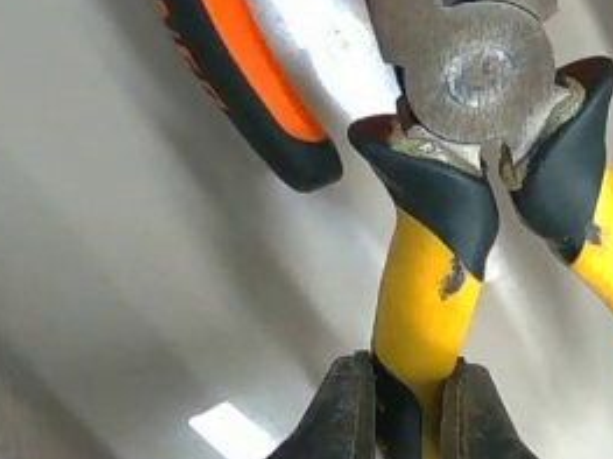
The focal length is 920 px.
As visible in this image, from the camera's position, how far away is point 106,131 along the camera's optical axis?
0.15m

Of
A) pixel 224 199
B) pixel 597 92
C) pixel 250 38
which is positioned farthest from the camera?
pixel 224 199

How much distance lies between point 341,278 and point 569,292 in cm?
5.1

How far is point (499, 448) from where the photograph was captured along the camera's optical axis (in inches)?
3.98

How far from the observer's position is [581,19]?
17.0 centimetres

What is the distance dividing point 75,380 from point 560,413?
0.328 ft

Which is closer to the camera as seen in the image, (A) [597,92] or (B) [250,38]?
(A) [597,92]

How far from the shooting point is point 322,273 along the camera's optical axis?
0.17 meters

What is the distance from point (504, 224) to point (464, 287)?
5.9 cm

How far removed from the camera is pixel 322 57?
0.16 meters

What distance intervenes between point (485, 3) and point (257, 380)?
0.09 metres

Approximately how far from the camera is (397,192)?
0.12 meters

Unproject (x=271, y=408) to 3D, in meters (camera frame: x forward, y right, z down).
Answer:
(0.168, -0.006, 0.033)

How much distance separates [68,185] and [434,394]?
6.6 centimetres

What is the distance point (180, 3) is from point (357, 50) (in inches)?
1.46

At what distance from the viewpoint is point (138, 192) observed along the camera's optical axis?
152 millimetres

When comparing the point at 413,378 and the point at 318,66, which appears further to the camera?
the point at 318,66

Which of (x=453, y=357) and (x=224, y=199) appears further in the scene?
(x=224, y=199)

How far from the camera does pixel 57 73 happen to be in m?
0.14

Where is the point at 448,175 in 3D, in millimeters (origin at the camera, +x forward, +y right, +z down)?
(111, 18, -7)

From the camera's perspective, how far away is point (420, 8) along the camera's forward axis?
0.342 ft

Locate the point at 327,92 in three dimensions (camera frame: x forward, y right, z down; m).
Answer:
(0.159, 0.004, -0.024)

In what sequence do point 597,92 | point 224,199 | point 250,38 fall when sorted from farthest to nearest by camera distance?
point 224,199
point 250,38
point 597,92
